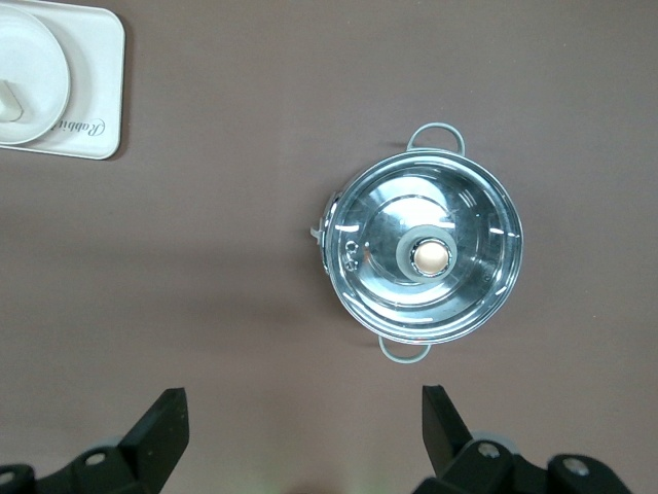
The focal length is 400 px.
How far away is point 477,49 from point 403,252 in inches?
13.61

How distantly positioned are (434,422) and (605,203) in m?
0.618

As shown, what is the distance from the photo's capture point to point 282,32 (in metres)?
0.586

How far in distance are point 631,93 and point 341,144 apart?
1.409 ft

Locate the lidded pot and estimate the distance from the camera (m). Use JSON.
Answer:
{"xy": [425, 256], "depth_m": 0.436}

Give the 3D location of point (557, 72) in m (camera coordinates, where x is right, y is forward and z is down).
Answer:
(0.331, 0.577, -0.258)

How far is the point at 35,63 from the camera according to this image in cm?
60.4

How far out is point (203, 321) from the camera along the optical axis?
652 millimetres

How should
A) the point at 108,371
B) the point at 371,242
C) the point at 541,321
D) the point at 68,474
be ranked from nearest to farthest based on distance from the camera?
1. the point at 68,474
2. the point at 371,242
3. the point at 541,321
4. the point at 108,371

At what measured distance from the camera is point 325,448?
0.672 meters

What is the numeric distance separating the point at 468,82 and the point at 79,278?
2.254 feet

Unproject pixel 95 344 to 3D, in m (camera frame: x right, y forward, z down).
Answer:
(-0.398, 0.665, 0.161)

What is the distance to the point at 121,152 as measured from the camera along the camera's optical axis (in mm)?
621

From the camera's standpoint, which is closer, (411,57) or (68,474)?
(68,474)

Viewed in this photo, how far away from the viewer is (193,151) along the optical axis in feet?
2.021

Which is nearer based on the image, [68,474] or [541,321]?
[68,474]

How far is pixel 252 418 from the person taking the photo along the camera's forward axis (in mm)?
670

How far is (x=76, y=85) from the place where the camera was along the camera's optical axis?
60.7 cm
